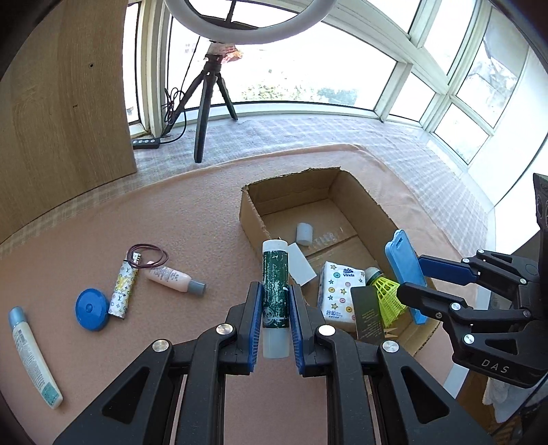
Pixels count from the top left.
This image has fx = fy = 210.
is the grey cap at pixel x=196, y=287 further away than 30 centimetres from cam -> nope
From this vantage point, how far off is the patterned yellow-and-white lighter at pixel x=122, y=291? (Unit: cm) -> 18.2 centimetres
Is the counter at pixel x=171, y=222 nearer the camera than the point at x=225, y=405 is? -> nope
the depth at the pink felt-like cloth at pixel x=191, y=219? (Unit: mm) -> 269 millimetres
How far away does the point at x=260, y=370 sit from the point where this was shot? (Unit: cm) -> 18.4 centimetres
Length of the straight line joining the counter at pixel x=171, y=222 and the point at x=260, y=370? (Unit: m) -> 0.212 metres
